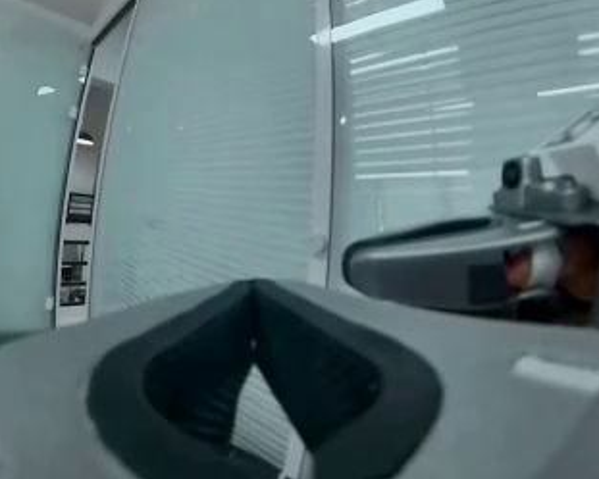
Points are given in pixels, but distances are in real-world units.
| Euclidean distance the spot at 403,193 to the spot at 235,91 | 0.456 metres. |
| the spot at 91,293 z distance from camera | 1.140 metres. |
| d(the spot at 316,127, the spot at 318,50) | 0.162 metres. |
| distant one of the spot at 45,141, the spot at 235,91 | The spot at 45,141. |
